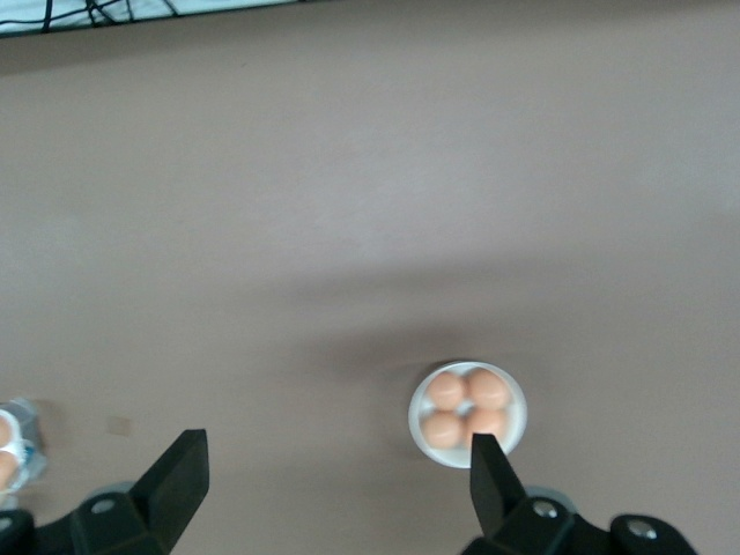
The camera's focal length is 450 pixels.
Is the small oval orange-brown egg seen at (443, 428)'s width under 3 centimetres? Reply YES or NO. NO
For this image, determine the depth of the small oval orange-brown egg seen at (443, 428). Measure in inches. Approximately 19.0 inches
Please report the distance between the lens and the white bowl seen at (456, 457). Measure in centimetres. Approximately 49.1 centimetres
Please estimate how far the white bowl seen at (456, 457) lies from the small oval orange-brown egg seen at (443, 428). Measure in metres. Approximately 0.040 metres
